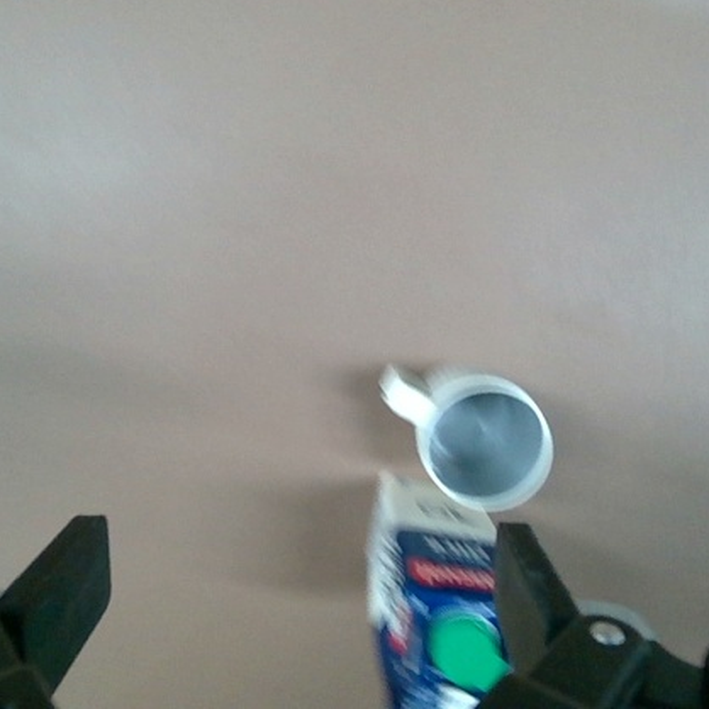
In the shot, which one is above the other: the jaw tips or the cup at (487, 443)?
The cup at (487, 443) appears above the jaw tips in the shot.
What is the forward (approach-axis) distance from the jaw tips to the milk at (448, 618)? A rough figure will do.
19 centimeters from the fingertips.
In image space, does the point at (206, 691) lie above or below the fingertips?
The point at (206, 691) appears below the fingertips in the photo.
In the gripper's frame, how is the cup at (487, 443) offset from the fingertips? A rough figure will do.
In gripper coordinates, the offset from the fingertips to the cup at (487, 443) is 12 centimeters to the right, 7 centimeters down and 34 centimeters forward.
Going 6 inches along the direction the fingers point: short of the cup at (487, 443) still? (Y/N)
Y
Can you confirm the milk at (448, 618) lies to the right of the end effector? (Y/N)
Y
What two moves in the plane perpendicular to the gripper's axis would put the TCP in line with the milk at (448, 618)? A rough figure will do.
It's 7 centimeters to the right and 12 centimeters down.
